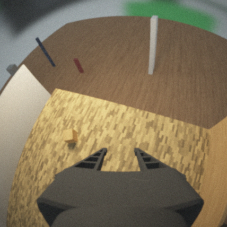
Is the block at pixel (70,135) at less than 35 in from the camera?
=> Yes
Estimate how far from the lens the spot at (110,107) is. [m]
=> Depth: 0.53 m.
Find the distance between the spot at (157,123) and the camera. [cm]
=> I'd say 45 cm.
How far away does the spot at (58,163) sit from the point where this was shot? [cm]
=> Approximately 44 cm.
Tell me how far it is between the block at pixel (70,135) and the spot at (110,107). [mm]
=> It comes to 218 mm.
